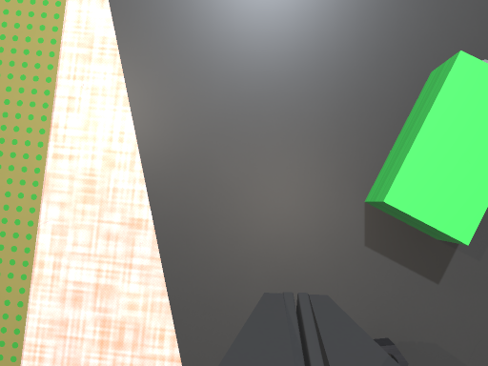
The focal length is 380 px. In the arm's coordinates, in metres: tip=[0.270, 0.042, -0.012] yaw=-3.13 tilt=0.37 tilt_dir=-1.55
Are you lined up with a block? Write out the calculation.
Block: at (441, 155)
Spot straight below the gripper: (272, 253)
Gap right in the picture ~ 0.061 m
Gap up in the picture ~ 0.042 m
Picture right, in the arm's axes = (cos(yaw), sin(yaw)) = (cos(-3.13), sin(-3.13)) = (-1.000, -0.012)
Picture up, in the arm's axes = (-sin(yaw), cos(yaw)) = (0.012, -1.000)
Move = gap right * picture right + gap up * picture up = 0.061 * (-1.000, -0.012) + 0.042 * (0.012, -1.000) = (-0.060, -0.043) m
New position = tip + move = (0.270, 0.042) + (-0.060, -0.043) = (0.210, -0.001) m
Length of the move = sqrt((-0.060)**2 + (-0.043)**2) = 0.074 m
Lined up (within 0.02 m)? 0.074 >= 0.02, so no
